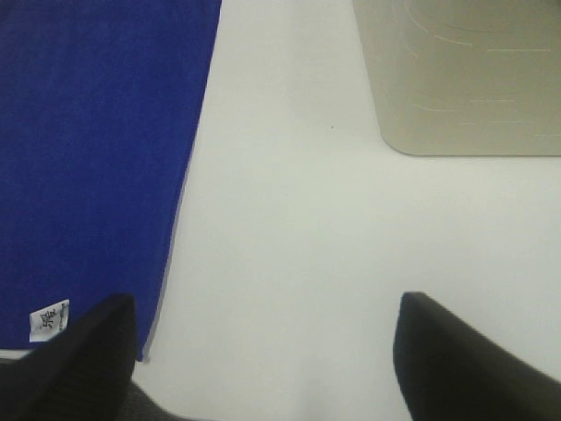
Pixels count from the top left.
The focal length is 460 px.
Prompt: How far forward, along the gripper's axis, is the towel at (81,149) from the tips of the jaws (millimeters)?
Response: 329 millimeters

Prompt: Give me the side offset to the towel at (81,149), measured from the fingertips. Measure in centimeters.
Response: left by 16.5 centimeters

